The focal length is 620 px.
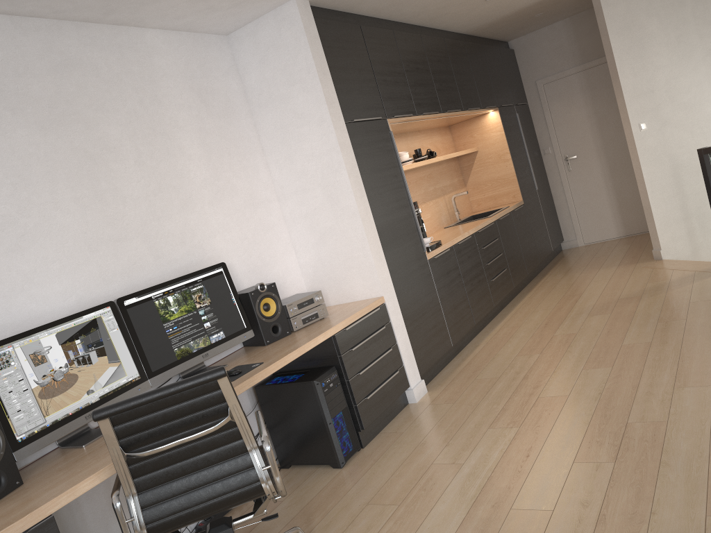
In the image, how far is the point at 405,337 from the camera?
4.15 m

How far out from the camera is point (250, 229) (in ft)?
13.0

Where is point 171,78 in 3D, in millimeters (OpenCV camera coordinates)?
(-1094, -1119, 3654)

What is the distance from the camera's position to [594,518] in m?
2.33

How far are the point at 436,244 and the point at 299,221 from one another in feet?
3.91

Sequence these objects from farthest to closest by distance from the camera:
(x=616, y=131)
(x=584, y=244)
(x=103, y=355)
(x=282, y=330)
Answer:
(x=584, y=244)
(x=616, y=131)
(x=282, y=330)
(x=103, y=355)

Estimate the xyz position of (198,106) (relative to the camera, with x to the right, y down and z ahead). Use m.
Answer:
(-0.97, -0.99, 3.79)

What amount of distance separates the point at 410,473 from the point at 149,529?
1.37 m

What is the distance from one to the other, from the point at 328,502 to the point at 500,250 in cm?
349

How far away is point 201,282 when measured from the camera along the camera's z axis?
336cm

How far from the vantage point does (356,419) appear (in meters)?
3.58

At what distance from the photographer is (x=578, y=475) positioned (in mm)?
2652

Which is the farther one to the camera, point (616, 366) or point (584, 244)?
point (584, 244)

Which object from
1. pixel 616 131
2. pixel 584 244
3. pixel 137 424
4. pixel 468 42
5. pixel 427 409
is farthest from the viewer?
pixel 584 244

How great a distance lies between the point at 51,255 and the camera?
2.84 metres

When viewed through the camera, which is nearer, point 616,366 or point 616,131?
point 616,366

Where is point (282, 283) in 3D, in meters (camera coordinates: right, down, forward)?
(-0.49, 0.11, 4.13)

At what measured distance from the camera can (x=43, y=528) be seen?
79.4 inches

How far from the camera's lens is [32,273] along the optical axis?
108 inches

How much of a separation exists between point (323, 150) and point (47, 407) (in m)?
2.24

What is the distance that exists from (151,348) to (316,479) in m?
1.16

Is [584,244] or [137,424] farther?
[584,244]

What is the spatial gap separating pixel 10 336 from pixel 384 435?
2119 millimetres
